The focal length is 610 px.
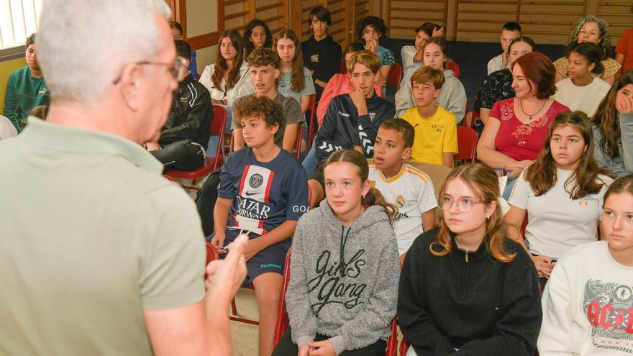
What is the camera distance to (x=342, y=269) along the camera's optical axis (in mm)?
2578

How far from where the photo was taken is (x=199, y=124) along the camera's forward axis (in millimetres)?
4633

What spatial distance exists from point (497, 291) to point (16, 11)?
14.5 ft

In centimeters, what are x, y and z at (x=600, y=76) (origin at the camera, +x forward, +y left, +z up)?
(505, -237, 85)

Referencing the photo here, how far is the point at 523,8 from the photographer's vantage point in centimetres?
1262

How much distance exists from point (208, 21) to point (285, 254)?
14.7 feet

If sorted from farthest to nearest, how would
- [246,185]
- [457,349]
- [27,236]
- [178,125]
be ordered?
[178,125] > [246,185] > [457,349] > [27,236]

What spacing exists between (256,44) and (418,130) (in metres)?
2.75

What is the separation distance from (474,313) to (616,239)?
1.97 ft

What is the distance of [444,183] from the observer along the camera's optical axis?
2.44 m

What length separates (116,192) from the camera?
90 centimetres

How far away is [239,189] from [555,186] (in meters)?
1.65

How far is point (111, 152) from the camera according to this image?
3.05ft

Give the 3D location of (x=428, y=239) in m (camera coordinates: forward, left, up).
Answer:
(2.40, -0.44, -0.24)

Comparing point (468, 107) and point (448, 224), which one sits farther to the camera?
point (468, 107)

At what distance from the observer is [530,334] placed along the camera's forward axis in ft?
7.30

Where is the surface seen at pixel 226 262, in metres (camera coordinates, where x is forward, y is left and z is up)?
(1.08, 0.16, -0.15)

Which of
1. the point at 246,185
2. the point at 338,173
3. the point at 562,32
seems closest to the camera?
the point at 338,173

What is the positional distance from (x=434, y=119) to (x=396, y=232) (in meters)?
1.21

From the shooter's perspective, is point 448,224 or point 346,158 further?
point 346,158

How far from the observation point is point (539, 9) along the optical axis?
12516 mm

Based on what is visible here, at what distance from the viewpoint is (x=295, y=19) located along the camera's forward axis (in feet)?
29.9

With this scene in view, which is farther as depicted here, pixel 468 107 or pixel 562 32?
pixel 562 32
